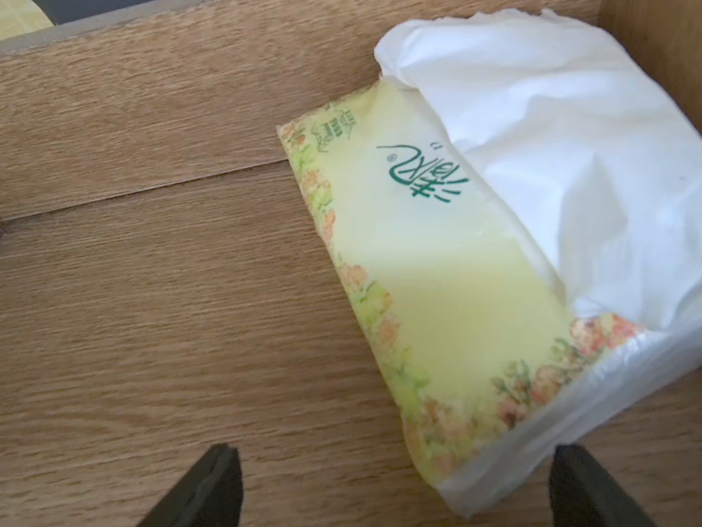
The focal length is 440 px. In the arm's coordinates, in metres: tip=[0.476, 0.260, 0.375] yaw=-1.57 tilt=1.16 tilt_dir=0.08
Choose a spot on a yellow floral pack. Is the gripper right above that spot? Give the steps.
Yellow floral pack: pixel (428, 295)
Where the gripper would land: (419, 503)
Offset right in the image ~ 0.011 m
Offset up in the image ~ 0.031 m
Image right, in the arm's axes = (cos(yaw), sin(yaw)) = (cos(-1.57), sin(-1.57)) = (0.001, -1.000)
Image up, in the arm's axes = (-sin(yaw), cos(yaw)) = (1.000, 0.001)
Move = offset right * image right + offset up * image up = 0.011 * (0.001, -1.000) + 0.031 * (1.000, 0.001) = (0.031, -0.011) m
Goal = tip + move = (0.476, 0.260) + (0.031, -0.011) = (0.507, 0.249) m
Distance to move = sqrt(0.031**2 + (-0.011)**2) = 0.033 m
Lined up (within 0.02 m)? 0.033 >= 0.02, so no
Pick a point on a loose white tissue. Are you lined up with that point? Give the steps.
Loose white tissue: pixel (600, 201)
Where the gripper would land: (419, 503)
Offset right in the image ~ 0.051 m
Offset up in the image ~ 0.045 m
Image right, in the arm's axes = (cos(yaw), sin(yaw)) = (cos(-1.57), sin(-1.57)) = (0.001, -1.000)
Image up, in the arm's axes = (-sin(yaw), cos(yaw)) = (1.000, 0.001)
Move = offset right * image right + offset up * image up = 0.051 * (0.001, -1.000) + 0.045 * (1.000, 0.001) = (0.045, -0.051) m
Goal = tip + move = (0.476, 0.260) + (0.045, -0.051) = (0.521, 0.209) m
Distance to move = sqrt(0.045**2 + (-0.051)**2) = 0.068 m
Lined up (within 0.02 m)? 0.068 >= 0.02, so no
